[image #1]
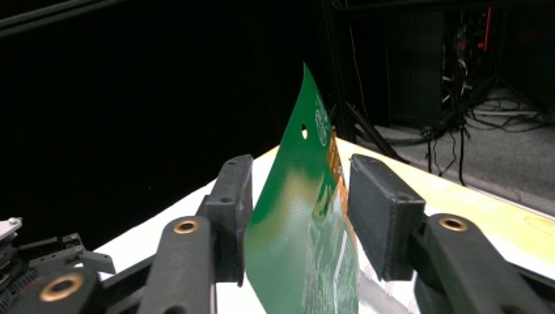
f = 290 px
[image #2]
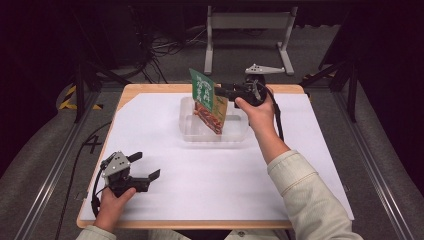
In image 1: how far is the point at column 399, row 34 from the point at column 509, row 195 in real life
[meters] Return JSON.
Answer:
{"result_m": 0.89}
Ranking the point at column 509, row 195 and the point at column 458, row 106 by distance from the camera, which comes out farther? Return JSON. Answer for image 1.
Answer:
{"result": "point at column 458, row 106"}
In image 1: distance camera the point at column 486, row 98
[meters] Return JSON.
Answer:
{"result_m": 1.78}
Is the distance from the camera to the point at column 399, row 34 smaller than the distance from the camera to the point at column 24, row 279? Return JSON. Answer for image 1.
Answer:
{"result": false}
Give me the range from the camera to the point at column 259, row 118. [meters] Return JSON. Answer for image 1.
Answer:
{"result_m": 1.43}
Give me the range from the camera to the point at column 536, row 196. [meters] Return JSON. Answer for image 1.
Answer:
{"result_m": 1.14}
